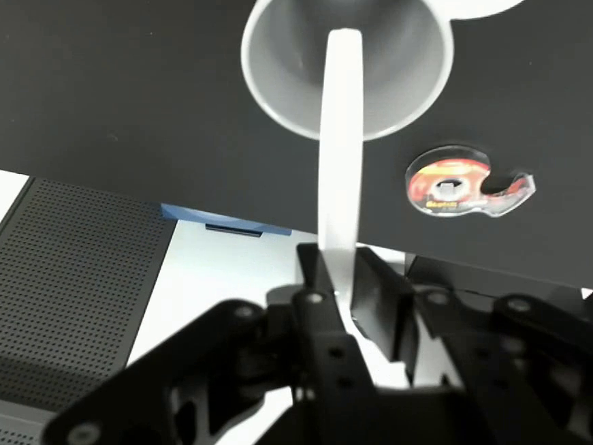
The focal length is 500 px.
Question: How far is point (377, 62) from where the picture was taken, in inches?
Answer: 9.8 inches

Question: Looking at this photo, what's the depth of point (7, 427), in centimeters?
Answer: 67.7 centimeters

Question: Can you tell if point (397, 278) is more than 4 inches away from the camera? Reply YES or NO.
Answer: YES

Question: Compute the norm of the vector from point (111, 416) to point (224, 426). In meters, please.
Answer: 0.035 meters

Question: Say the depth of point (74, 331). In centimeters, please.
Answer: 77.2 centimeters

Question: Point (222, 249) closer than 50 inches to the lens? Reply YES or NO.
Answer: YES

